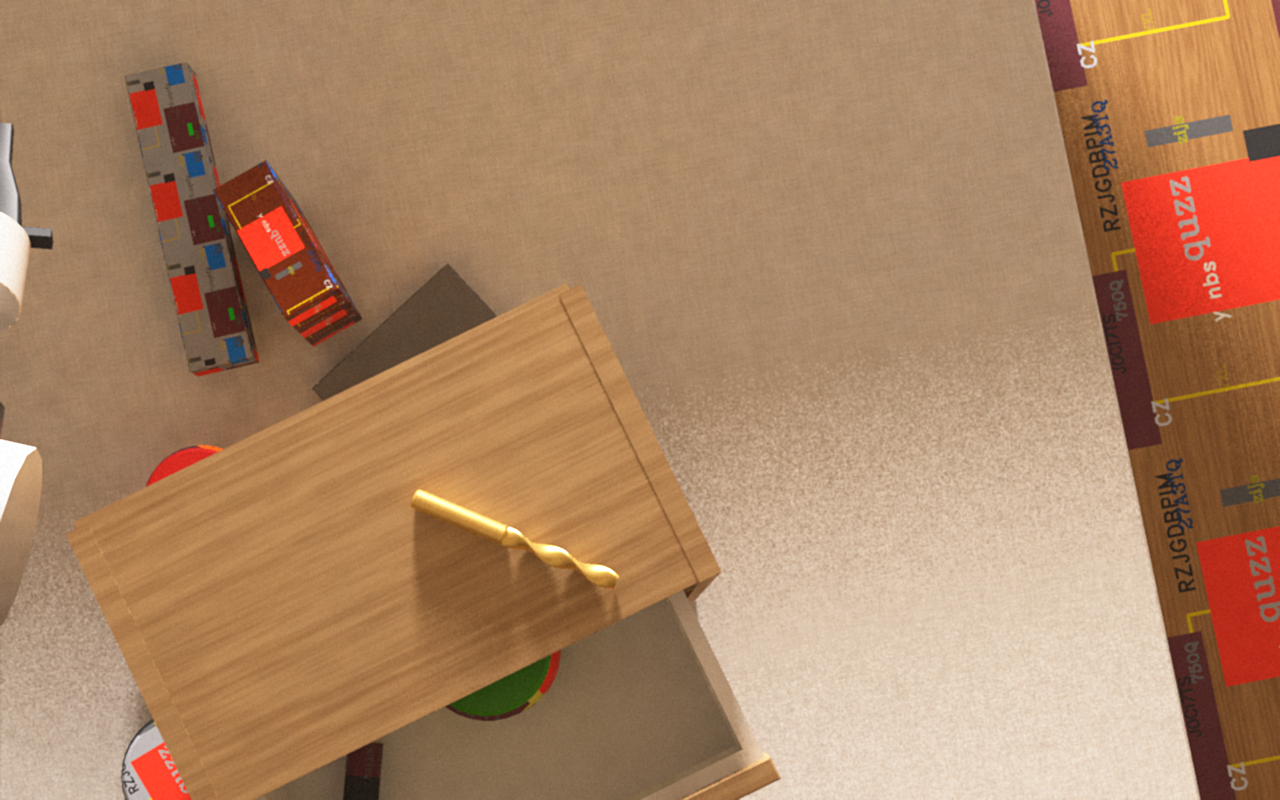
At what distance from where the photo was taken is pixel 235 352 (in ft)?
7.23

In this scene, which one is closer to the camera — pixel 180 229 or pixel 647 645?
pixel 647 645

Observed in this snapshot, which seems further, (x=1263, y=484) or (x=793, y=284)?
(x=1263, y=484)

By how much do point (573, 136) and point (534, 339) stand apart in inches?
27.50

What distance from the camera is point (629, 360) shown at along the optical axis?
2.25 metres

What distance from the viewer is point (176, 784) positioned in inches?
82.28

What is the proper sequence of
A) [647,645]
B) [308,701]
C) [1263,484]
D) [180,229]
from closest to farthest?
[308,701]
[647,645]
[180,229]
[1263,484]

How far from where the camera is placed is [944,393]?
224.5 cm

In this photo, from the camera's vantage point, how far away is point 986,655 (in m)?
2.23

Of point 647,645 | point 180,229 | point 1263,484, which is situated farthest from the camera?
point 1263,484

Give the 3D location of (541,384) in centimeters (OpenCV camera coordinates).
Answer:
(-4.7, -0.7, 157.6)

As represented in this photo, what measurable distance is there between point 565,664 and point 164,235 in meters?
0.64

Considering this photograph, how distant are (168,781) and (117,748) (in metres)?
0.14

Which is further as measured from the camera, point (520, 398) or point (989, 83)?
point (989, 83)

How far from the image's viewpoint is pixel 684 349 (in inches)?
88.46

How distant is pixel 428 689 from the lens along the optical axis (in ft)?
5.13

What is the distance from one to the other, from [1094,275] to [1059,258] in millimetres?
858

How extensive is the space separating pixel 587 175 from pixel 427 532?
0.72 m

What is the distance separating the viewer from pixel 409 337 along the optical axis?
2.22m

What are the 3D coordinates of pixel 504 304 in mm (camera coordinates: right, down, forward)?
(-93, -66, 2249)

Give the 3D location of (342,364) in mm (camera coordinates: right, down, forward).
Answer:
(-202, -24, 2221)

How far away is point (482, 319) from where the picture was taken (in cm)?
222.3

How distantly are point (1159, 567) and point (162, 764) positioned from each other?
1268 mm
